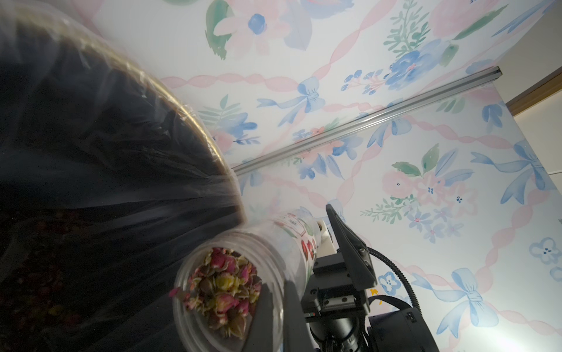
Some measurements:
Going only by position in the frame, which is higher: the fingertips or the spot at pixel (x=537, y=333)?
the fingertips

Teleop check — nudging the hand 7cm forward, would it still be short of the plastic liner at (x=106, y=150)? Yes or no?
yes

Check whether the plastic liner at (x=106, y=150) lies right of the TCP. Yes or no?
no

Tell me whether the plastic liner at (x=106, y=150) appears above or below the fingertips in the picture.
above

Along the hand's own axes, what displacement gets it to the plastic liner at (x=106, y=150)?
left: 15.0cm; up: 3.1cm; forward: 10.2cm

